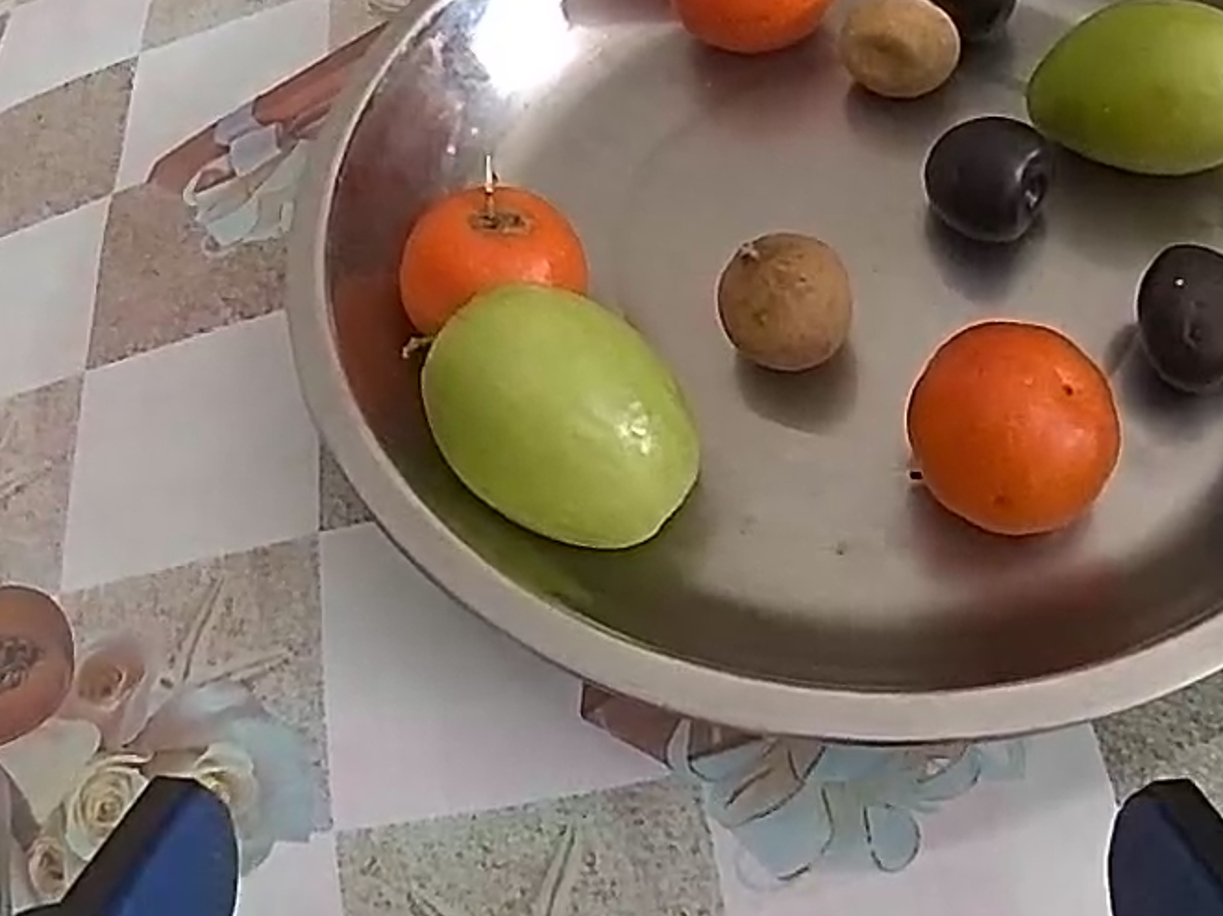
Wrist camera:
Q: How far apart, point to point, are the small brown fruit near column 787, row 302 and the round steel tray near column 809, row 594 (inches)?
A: Approximately 2.1 in.
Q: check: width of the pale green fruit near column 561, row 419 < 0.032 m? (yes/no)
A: No.
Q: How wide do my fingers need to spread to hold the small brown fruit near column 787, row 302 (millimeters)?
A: Approximately 24 mm.
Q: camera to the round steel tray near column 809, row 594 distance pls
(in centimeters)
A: Approximately 19.5 cm.
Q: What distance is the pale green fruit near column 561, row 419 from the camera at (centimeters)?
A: Approximately 18.1 cm.
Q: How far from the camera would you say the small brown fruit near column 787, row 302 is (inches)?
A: Approximately 8.0 in.
